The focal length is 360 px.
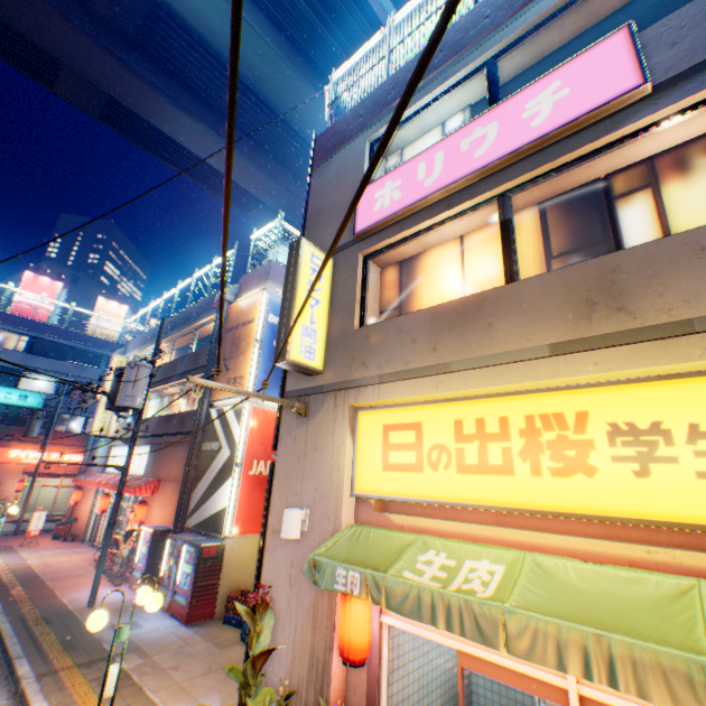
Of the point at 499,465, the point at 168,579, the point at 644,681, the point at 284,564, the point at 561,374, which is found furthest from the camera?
the point at 168,579

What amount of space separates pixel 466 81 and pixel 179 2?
17754 millimetres

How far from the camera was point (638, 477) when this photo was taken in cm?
342

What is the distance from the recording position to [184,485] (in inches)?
546

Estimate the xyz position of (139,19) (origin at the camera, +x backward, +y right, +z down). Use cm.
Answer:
(-1820, -1080, -1686)

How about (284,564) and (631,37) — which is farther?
(284,564)

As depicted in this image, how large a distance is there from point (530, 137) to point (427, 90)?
320 centimetres

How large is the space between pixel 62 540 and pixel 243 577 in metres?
16.0

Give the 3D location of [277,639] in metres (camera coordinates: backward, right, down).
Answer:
(-5.61, -1.19, 4.49)

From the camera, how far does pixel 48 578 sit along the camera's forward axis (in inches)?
537

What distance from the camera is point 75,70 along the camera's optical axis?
64.0ft

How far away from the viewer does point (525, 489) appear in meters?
4.04

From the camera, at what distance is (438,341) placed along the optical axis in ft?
17.2

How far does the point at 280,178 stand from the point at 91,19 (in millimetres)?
12004

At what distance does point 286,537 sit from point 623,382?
16.3 ft

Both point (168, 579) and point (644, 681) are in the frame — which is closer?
point (644, 681)

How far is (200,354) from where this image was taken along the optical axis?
17191mm

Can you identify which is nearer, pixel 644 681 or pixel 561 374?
pixel 644 681

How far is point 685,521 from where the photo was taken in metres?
3.13

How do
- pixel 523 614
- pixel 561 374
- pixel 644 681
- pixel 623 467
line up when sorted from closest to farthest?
pixel 644 681
pixel 523 614
pixel 623 467
pixel 561 374

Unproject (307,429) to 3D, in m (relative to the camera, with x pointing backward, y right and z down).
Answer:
(-6.56, -0.83, 1.40)

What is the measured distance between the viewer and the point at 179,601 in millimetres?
10805

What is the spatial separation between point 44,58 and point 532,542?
32.2 m
